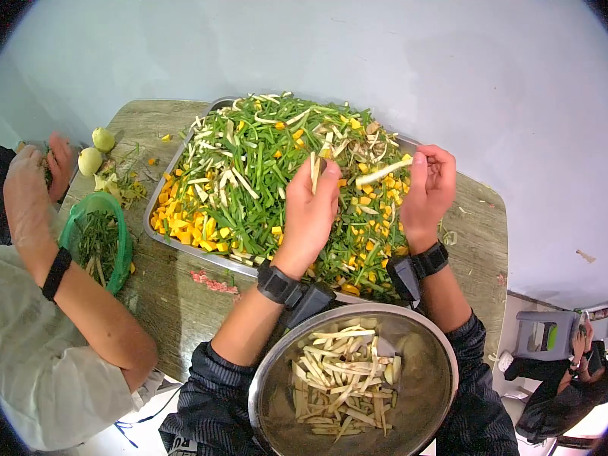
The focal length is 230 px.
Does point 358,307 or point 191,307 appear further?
point 191,307

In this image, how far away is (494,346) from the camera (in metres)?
0.321

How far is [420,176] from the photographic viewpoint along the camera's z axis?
0.250m

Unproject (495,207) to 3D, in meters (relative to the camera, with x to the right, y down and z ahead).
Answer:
(0.469, -0.051, 0.427)

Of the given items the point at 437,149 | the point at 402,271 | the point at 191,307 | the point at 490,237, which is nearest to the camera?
the point at 437,149

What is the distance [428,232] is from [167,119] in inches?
24.94

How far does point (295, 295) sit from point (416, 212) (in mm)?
182

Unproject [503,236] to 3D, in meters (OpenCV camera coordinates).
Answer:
(0.474, 0.018, 0.403)

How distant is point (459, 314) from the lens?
270 millimetres

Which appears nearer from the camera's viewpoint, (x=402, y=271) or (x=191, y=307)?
(x=402, y=271)

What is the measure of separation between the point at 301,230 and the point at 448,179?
0.190 m

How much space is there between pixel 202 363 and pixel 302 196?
9.84 inches

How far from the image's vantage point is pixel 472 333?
257 mm

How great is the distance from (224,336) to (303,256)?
14.5cm

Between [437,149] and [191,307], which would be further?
[191,307]

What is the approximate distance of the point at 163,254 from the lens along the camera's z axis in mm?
375

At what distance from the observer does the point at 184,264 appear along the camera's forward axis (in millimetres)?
373

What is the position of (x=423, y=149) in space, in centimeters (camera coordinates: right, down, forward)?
(14.7, -9.8, 24.9)

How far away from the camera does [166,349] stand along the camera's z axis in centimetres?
32.0

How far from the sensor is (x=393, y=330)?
0.323 metres

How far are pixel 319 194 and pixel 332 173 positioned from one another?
30 mm

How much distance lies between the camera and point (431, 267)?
0.290 m

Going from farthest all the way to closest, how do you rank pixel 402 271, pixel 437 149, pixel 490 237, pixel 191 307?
1. pixel 490 237
2. pixel 191 307
3. pixel 402 271
4. pixel 437 149
